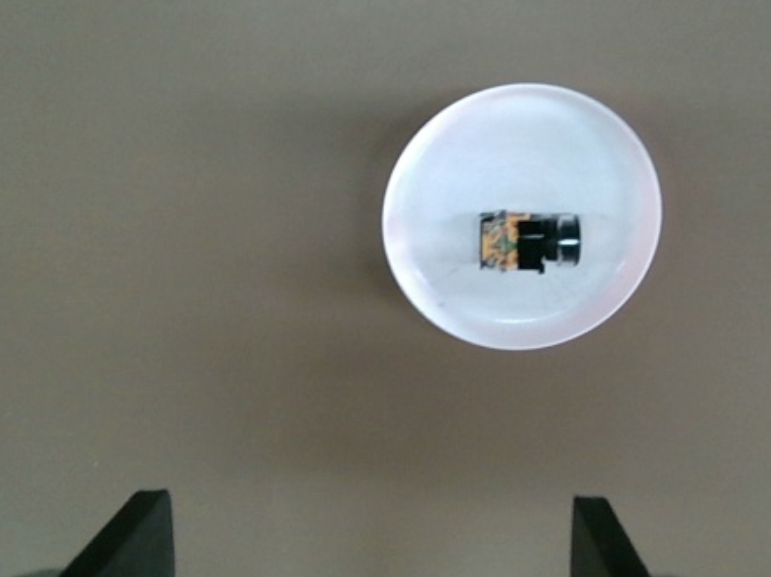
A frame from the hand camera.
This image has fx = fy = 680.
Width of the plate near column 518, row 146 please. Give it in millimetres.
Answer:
186 mm.
